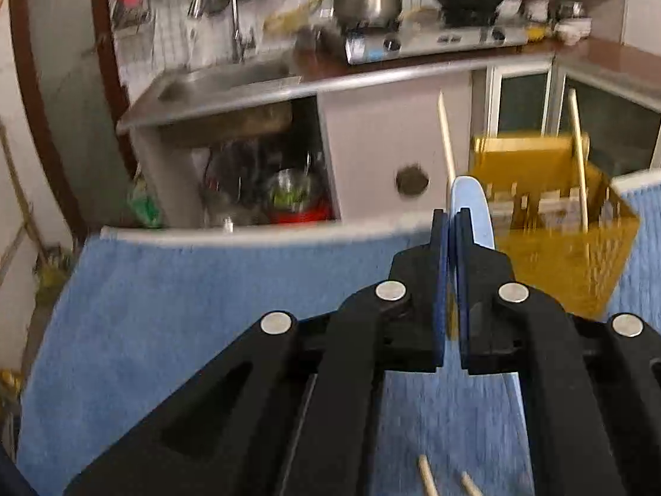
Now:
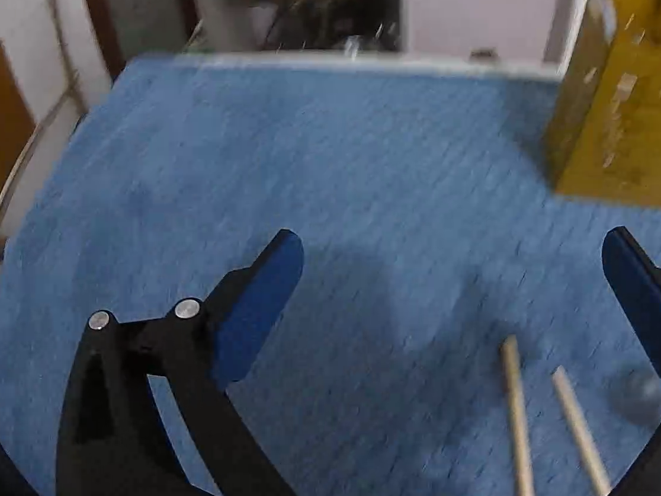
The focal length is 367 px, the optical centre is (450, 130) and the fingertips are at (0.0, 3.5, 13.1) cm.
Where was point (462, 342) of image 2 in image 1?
[387, 465]
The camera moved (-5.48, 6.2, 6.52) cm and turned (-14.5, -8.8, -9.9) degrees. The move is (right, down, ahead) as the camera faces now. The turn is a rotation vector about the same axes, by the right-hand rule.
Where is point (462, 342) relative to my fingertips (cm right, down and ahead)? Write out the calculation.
Match in image 1: (387, 465)
Lens distortion: too large to triangulate
Depth ~ 17.3 cm
Right of the camera ~ 0.7 cm
Down from the camera ~ 11.4 cm
Offset = (right, down, depth) - fingertips = (0.7, 11.4, 17.3) - (0.0, 3.5, 13.1) = (0.7, 7.9, 4.2) cm
Between the fingers? no
